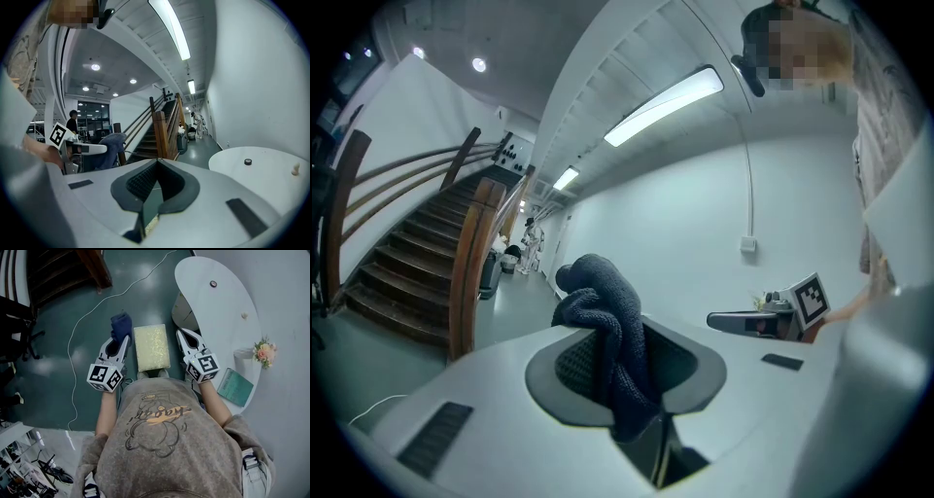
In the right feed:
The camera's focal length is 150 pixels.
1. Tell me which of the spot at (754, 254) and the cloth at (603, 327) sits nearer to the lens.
The cloth at (603, 327), it seems.
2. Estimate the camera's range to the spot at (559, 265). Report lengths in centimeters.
It's 314.5 cm away.
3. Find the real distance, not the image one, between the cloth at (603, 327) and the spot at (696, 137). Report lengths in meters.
Looks like 1.848 m.
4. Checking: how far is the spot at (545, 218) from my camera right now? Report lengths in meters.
Estimated at 5.297 m.
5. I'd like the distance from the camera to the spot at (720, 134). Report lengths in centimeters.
It's 103.0 cm away.
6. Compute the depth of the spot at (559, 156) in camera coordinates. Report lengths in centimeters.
230.3 cm, roughly.
